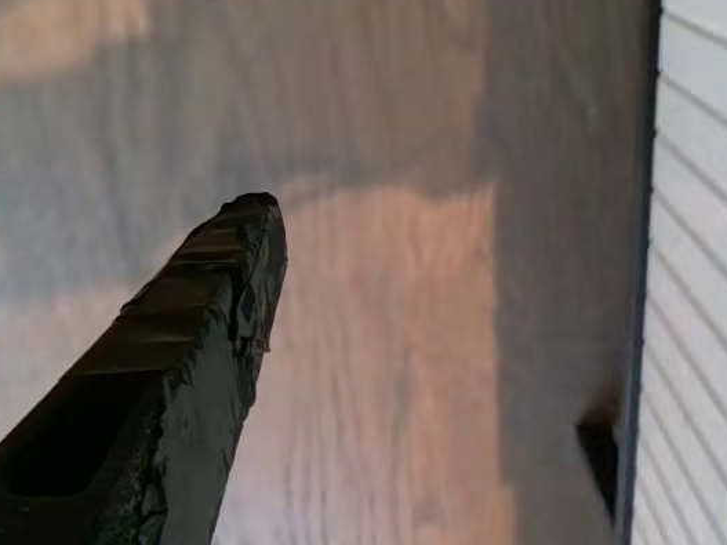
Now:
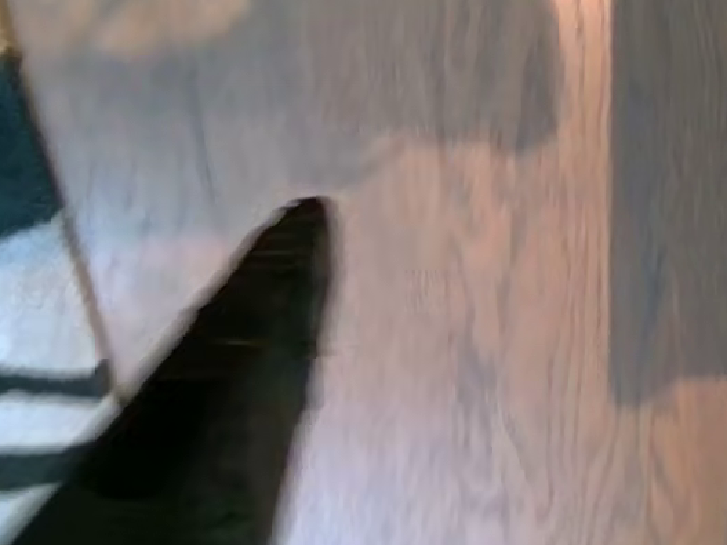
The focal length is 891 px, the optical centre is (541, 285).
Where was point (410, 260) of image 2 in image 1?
hidden
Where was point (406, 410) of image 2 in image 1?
hidden
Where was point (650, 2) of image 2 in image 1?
[366, 66]
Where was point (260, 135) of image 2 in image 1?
out of view
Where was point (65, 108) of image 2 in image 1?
out of view
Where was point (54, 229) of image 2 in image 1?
out of view
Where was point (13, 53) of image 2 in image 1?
out of view
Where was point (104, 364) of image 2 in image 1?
out of view
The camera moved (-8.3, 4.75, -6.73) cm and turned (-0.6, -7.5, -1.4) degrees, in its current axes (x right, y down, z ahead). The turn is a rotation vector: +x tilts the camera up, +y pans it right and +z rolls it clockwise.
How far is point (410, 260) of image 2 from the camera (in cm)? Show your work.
Same point in image 1: hidden, so can't triangulate
Depth by eye ~ 53.6 cm
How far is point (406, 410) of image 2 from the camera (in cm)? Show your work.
Same point in image 1: hidden, so can't triangulate
Depth by eye ~ 58.0 cm
